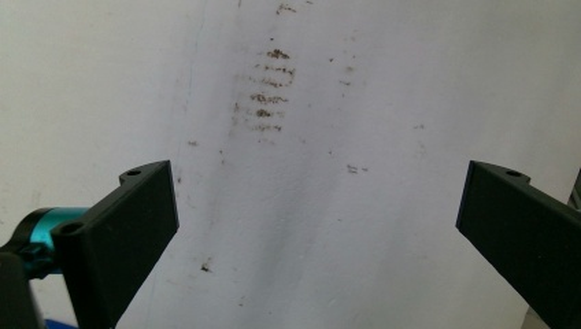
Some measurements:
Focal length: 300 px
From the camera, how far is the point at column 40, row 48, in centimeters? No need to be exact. 23
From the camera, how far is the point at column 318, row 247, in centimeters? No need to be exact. 23
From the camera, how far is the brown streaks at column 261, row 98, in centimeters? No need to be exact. 22
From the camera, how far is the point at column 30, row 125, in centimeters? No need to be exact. 24
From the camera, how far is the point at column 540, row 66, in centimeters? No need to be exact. 21
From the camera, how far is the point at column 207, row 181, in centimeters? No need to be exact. 23
